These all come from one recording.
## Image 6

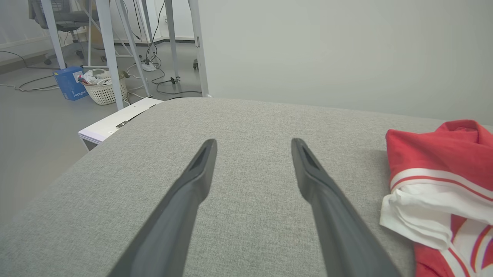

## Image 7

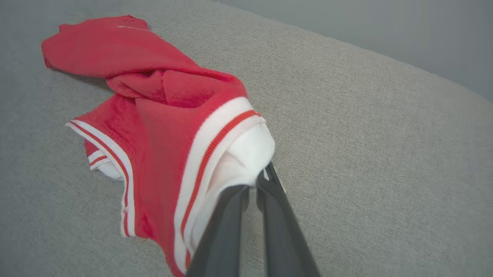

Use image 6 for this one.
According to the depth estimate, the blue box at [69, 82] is 121 centimetres from the camera.
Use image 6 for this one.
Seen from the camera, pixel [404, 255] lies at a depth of 17 centimetres.
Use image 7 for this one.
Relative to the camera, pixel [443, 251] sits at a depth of 18 centimetres.
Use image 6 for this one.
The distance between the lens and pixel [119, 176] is 25 centimetres.
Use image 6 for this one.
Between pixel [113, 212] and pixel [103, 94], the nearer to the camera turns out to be pixel [113, 212].
